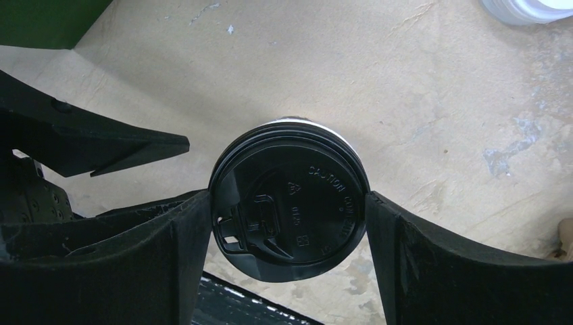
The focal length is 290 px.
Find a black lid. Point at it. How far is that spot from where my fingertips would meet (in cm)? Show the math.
Where the fingertips would meet: at (288, 197), depth ~ 15.0 cm
Black lid: at (289, 189), depth ~ 15.1 cm
Ahead = object depth - fingertip depth = 15.1 - 15.0 = 0.1 cm
Right of the fingertips ~ 0.0 cm
Down from the fingertips ~ -0.4 cm
Straight-line distance = sqrt(ahead**2 + right**2 + down**2) = sqrt(0.1**2 + 0.0**2 + (-0.4)**2) = 0.4 cm
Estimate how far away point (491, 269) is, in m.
0.055
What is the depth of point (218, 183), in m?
0.152
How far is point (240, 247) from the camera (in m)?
0.158
